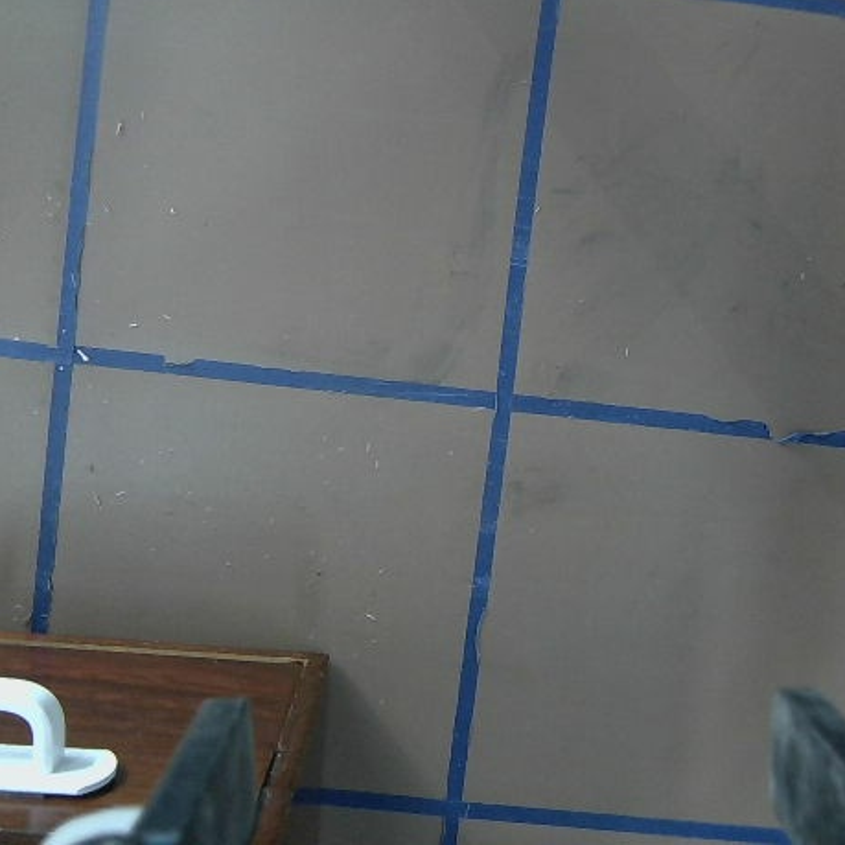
tcp to the handle along the approach axis, how far
(in m) Round it. Return JSON.
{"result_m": 0.18}
Determine whether the handle is positioned to the right of the gripper in the frame. Return JSON.
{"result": false}
